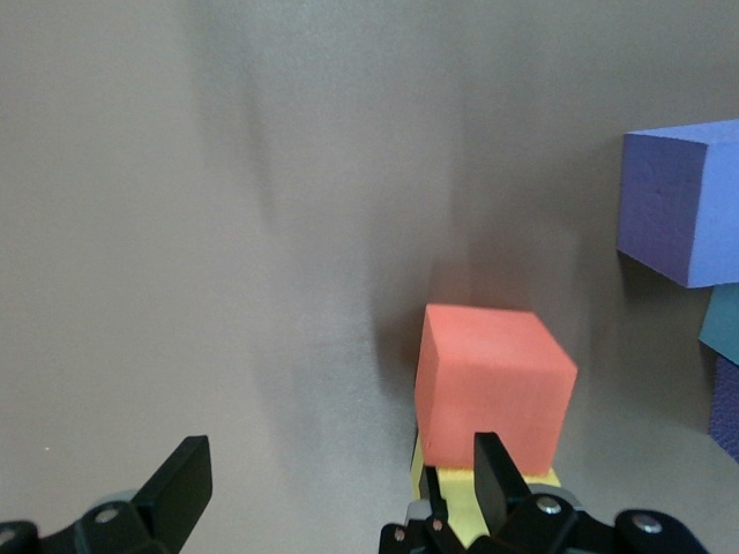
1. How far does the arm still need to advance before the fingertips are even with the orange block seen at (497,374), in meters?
0.020 m.
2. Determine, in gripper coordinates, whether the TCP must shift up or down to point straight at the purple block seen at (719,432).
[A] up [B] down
[B] down
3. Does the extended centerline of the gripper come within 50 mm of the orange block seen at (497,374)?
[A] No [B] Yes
[A] No
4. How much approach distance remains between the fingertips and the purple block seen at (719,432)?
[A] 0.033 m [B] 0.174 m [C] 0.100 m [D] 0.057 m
[C] 0.100 m
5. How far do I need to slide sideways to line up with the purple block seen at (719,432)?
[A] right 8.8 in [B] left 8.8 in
[A] right 8.8 in
